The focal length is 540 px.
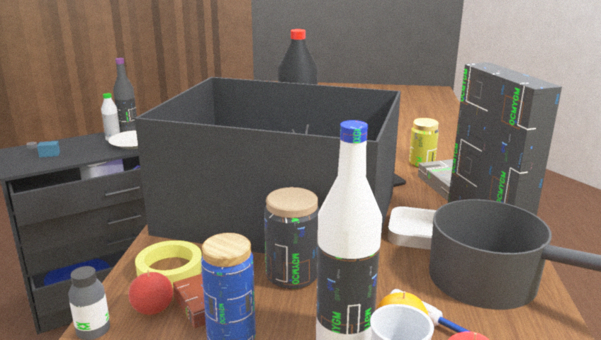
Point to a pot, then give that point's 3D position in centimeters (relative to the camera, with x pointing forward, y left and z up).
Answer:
(490, 269), at (75.9, -26.6, -13.9)

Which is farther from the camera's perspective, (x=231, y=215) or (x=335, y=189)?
(x=231, y=215)

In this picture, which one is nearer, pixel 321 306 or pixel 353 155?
pixel 353 155

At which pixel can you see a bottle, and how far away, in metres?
[88, 304], 0.702 metres

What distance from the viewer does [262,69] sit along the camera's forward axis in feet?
6.613

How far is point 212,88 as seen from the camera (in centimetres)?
115.8

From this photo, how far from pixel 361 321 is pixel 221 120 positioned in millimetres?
640

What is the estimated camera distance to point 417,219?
102.7 cm

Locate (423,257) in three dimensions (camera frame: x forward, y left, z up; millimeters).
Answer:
(912, -206, -147)

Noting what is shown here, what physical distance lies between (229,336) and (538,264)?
17.48 inches

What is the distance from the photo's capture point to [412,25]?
6.219 ft

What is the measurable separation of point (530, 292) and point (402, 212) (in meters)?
0.296

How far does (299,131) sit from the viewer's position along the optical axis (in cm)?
114.2

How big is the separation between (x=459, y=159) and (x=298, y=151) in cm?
35.6

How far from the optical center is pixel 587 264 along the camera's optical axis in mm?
722

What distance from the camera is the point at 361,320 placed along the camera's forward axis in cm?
67.2

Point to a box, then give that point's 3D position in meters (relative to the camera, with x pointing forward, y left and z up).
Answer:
(502, 136), at (0.891, -0.331, 0.055)

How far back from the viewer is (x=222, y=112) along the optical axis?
1176 mm

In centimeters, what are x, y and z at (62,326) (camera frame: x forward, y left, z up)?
(206.3, 90.2, -59.3)
